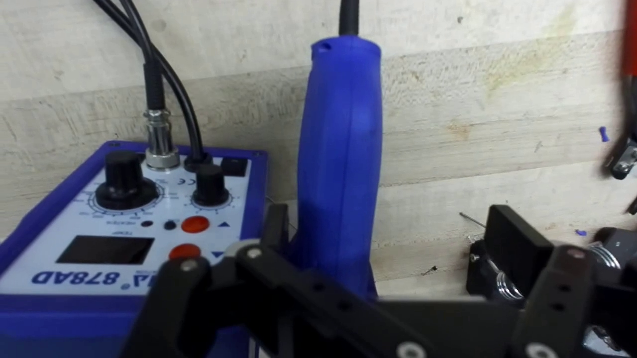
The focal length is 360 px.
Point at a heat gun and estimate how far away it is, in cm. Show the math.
Pixel: (341, 148)
Edge pixels: (299, 146), (381, 150)
Size in pixels = sqrt((381 - 299)**2 + (150 - 146)**2) = 82 px
True size ~ 3.6 cm
Depth = focal length * true size / size in pixels = 360 * 3.6 / 82 = 15.8 cm
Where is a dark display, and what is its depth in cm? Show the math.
Pixel: (106, 249)
Edge pixels: (65, 249), (147, 251)
Size in pixels = sqrt((147 - 65)**2 + (251 - 249)**2) = 82 px
True size ~ 3.1 cm
Depth = focal length * true size / size in pixels = 360 * 3.1 / 82 = 13.6 cm
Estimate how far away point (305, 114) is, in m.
0.163
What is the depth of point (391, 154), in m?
0.256
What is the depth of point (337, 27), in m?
0.215
